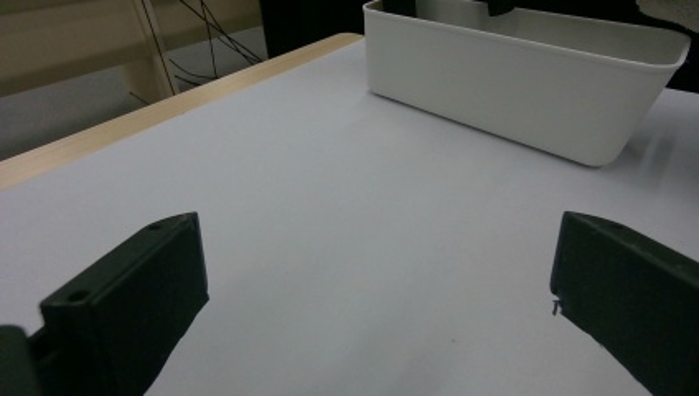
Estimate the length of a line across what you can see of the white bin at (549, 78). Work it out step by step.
Physical size ≈ 25.7 cm
Edges: (368, 59), (654, 101)
Size in pixels = √((654 − 368)² + (101 − 59)²) = 289 px
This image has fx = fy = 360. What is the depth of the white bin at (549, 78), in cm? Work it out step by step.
Distance from the camera = focal length × physical size ÷ size in pixels = 360 × 25.7 ÷ 289 = 32.0 cm
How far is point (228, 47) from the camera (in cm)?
171.1
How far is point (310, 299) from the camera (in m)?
0.217
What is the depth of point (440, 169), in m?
0.322
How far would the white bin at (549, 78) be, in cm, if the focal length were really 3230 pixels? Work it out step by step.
Distance from the camera = focal length × physical size ÷ size in pixels = 3230 × 25.7 ÷ 289 = 287.2 cm
